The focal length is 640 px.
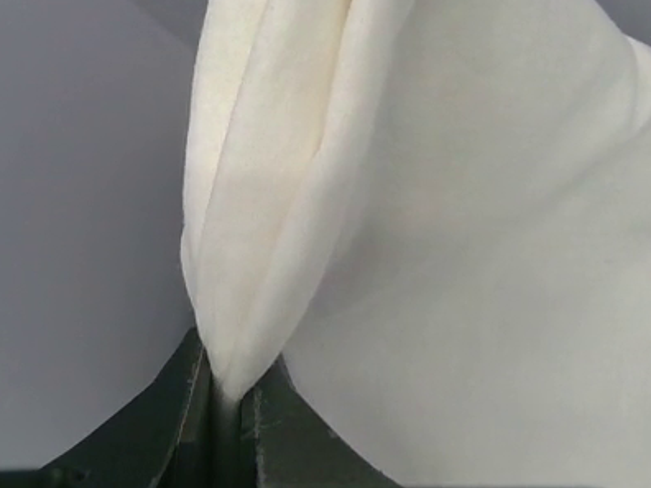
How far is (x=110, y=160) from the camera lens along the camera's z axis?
0.328 meters

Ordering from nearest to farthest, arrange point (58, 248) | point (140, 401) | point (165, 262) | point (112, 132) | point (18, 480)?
1. point (18, 480)
2. point (140, 401)
3. point (58, 248)
4. point (112, 132)
5. point (165, 262)

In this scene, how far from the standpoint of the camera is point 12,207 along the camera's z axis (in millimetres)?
279

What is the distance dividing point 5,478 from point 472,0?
0.466ft

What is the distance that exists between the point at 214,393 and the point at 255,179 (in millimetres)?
35

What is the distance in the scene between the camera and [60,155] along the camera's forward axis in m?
0.300

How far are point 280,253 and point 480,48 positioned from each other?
82 mm

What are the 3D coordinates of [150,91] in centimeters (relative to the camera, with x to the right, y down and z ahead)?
(-9.8, -8.5, 34.9)

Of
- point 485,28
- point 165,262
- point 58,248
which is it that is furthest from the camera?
point 165,262

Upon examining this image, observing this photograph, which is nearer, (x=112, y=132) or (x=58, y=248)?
(x=58, y=248)

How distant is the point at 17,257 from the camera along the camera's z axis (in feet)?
0.929

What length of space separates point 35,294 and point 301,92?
9.31 inches

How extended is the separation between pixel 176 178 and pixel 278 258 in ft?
0.932

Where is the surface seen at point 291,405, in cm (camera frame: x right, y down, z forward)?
(-0.5, 2.4, 9.7)

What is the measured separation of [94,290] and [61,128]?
84 mm

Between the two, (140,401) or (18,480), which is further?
(140,401)

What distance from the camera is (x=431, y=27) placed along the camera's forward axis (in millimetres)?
146

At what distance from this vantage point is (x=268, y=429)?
0.087 m

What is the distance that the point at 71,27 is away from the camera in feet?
0.979

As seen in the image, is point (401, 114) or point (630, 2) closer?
point (401, 114)

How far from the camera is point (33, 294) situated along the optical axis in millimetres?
293

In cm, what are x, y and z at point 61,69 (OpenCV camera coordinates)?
(-12.7, -8.4, 29.6)

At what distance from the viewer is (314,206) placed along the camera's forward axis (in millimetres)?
102
